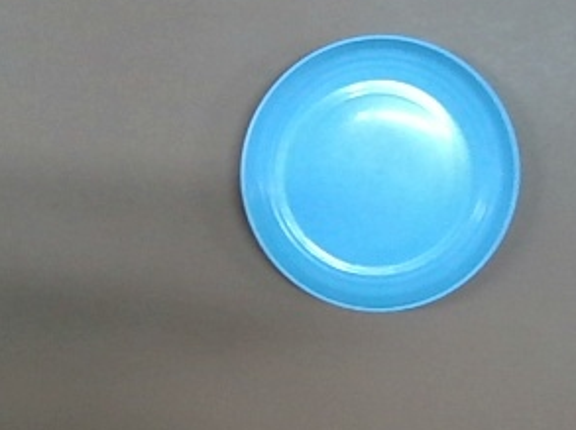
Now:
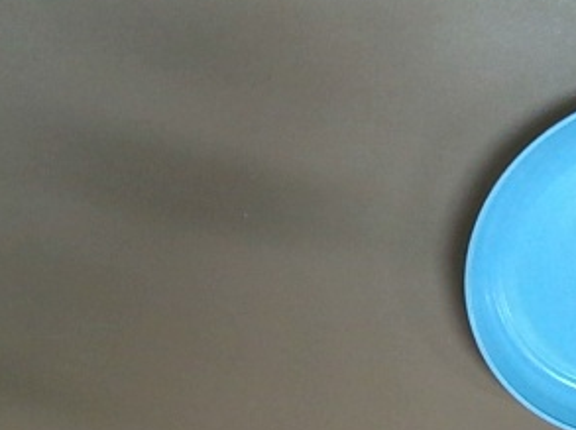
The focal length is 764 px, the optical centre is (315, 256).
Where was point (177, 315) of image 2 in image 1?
[54, 281]
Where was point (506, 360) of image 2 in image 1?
[293, 263]
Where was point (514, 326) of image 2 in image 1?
[296, 238]
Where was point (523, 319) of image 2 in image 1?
[302, 232]
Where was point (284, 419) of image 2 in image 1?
[148, 351]
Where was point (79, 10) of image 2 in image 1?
out of view
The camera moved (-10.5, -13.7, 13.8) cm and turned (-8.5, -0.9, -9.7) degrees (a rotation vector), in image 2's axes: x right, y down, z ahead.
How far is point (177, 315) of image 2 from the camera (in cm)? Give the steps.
Match in image 1: (54, 281)
Lens distortion: small
Corrected for the turn = (54, 281) rotated by (8.5, 0.9, 9.7) degrees = (74, 124)
Parallax in y = 124 - 315 = -191 px
Pixels from centre = 124 - 256 = -132 px
Depth = (focal length * move down - pixels from centre * move ahead) / parallax = (764 * (-13.7) - (-132) * 13.8) / (-191) = (-10466.8 - (-1821.6)) / (-191) = -8645.2 / (-191) = 45.3 cm
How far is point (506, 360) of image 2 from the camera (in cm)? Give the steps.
Match in image 1: (293, 263)
Lens distortion: small
Corrected for the turn = (293, 263) rotated by (8.5, 0.9, 9.7) degrees = (314, 147)
Parallax in y = 147 - 360 = -213 px
Pixels from centre = 147 - 256 = -109 px
Depth = (focal length * move down - pixels from centre * move ahead) / parallax = (764 * (-13.7) - (-109) * 13.8) / (-213) = (-10466.8 - (-1504.2)) / (-213) = -8962.6 / (-213) = 42.1 cm
